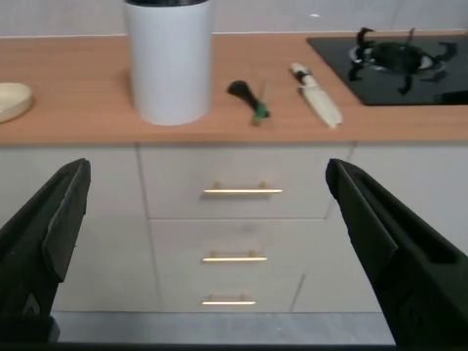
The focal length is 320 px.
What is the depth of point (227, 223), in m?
0.68
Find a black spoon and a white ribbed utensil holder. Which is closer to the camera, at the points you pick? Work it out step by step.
Black spoon: at (242, 91), depth: about 60.2 cm
White ribbed utensil holder: at (169, 58), depth: about 46.4 cm
Depths: 46.4 < 60.2
Closer to the camera: white ribbed utensil holder
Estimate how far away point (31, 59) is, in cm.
82.4
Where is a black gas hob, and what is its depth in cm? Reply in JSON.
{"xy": [408, 63], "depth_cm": 69.9}
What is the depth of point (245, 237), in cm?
71.3
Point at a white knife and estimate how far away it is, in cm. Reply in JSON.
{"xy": [315, 93], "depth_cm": 60.2}
